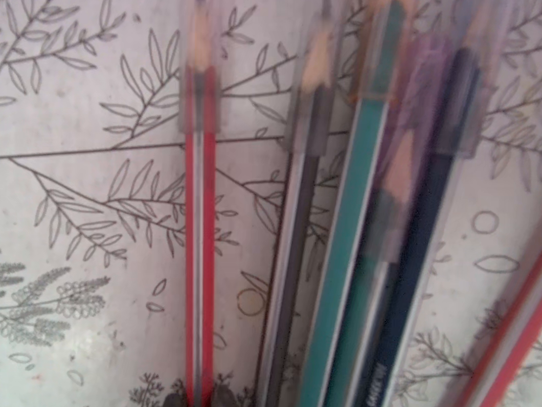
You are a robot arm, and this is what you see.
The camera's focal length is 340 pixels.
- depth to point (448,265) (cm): 10
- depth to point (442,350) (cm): 10
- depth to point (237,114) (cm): 9
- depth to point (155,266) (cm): 9
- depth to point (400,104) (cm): 9
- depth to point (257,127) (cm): 9
